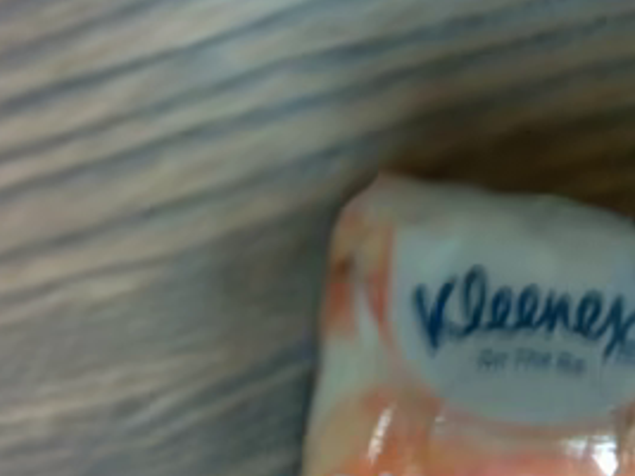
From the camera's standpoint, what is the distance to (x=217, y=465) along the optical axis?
0.451 feet

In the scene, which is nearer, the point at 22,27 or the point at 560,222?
the point at 560,222

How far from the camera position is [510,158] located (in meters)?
0.114

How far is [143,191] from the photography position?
0.418ft

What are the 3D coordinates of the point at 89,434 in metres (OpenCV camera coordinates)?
(-0.039, 0.034, 0.141)

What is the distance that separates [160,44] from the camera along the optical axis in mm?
121

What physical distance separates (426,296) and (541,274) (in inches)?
0.56

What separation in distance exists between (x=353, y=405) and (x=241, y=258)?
0.037m

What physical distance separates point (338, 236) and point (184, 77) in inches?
1.54

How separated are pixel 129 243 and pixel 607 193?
0.076 meters

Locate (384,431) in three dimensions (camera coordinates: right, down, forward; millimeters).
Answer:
(9, 25, 98)

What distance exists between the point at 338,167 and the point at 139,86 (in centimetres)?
3.3

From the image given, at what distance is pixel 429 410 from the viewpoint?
96 mm

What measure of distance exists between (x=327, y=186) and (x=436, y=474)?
47 mm

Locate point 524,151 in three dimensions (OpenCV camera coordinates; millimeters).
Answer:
(31, -13, 114)

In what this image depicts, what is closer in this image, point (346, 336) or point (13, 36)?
point (346, 336)

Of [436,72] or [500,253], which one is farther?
[436,72]

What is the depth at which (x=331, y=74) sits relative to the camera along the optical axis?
117mm

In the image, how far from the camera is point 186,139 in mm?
124

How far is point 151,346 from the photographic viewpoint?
0.134m

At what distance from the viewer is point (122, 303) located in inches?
5.24
